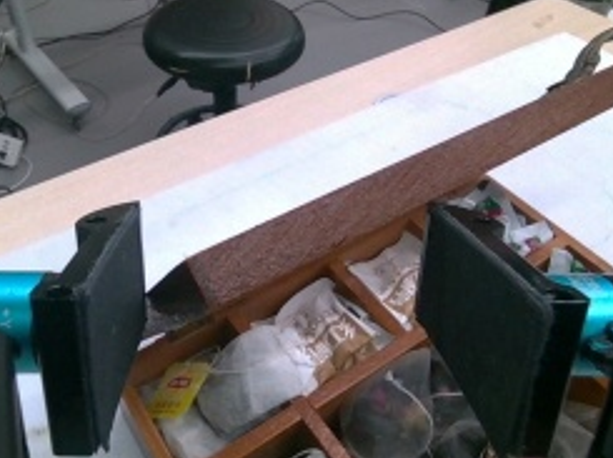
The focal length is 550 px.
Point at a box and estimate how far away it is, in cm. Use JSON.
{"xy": [303, 426], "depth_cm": 23.6}
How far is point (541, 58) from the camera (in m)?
0.537
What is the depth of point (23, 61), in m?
1.633
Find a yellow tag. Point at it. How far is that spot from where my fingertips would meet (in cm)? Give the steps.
Where the fingertips would meet: at (281, 273), depth ≈ 11.4 cm
Yellow tag: at (186, 374), depth ≈ 25.6 cm
Forward = object depth - fingertip depth = 25.6 - 11.4 = 14.2 cm
Right of the fingertips ≈ -3.3 cm
Down from the fingertips ≈ 5.7 cm
Straight-line distance = √(forward² + right² + down²) = √(14.2² + (-3.3)² + 5.7²) = 15.7 cm
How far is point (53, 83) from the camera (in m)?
1.549
